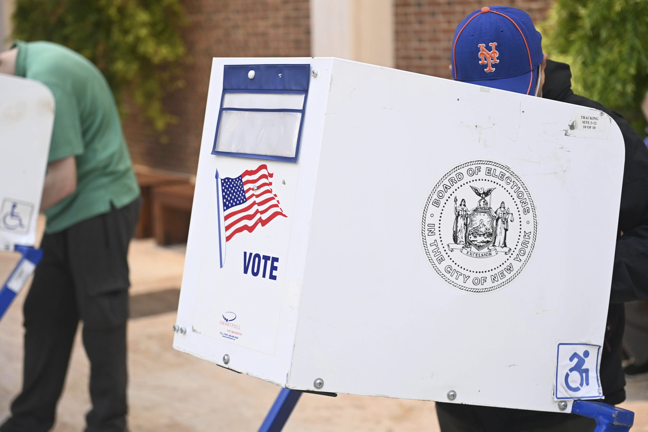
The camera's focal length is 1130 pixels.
<question>Find the true width of the american flag sticker near <244, 204>. Give it in feet.</question>
<answer>0.4 ft</answer>
<question>Give me the longest visible dimension of the american flag sticker near <244, 204>. Give it in feet.</question>
<answer>0.6 ft</answer>
<question>Verify: width of the blue baseball cap near <498, 50> > 0.3 ft?</question>
<answer>yes</answer>
<question>What's the clear plastic card holder's width? Give it in feet.</question>
<answer>0.5 ft</answer>
